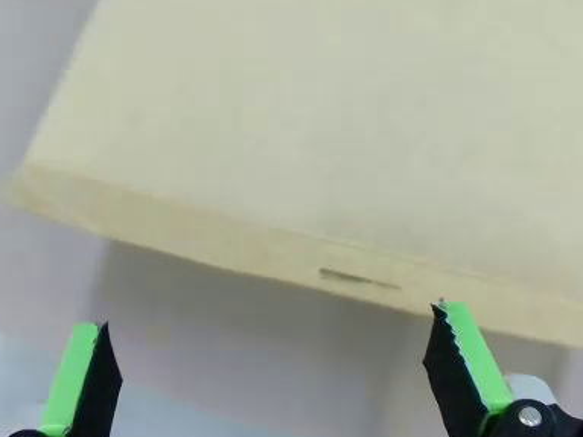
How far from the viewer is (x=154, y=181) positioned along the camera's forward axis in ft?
0.55

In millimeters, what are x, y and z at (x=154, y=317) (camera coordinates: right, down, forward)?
(-70, 52, 278)

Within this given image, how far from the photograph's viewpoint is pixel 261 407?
269mm

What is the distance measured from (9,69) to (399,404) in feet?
0.99

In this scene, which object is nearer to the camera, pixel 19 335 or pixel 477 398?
pixel 477 398

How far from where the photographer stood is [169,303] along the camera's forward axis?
0.28 meters

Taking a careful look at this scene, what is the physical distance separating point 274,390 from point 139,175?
15.0 centimetres

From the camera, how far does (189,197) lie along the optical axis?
164mm

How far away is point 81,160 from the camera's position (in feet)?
0.56

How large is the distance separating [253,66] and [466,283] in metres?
0.10

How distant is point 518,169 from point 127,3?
154mm

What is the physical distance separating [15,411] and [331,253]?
119.0 cm

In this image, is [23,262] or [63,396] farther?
[23,262]

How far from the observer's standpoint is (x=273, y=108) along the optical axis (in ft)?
0.58

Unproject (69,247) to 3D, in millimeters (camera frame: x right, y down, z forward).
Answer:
(-121, 17, 285)

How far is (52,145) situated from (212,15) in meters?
0.07

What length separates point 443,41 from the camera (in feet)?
0.63

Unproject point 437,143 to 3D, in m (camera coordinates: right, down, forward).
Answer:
(0.047, -0.023, 0.172)

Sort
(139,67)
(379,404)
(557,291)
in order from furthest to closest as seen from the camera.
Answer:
(379,404)
(139,67)
(557,291)

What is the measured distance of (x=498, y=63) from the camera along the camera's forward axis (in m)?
0.19

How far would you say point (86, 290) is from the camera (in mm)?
280

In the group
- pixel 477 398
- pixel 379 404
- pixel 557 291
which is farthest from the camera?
pixel 379 404

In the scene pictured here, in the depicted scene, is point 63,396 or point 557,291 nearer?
point 63,396
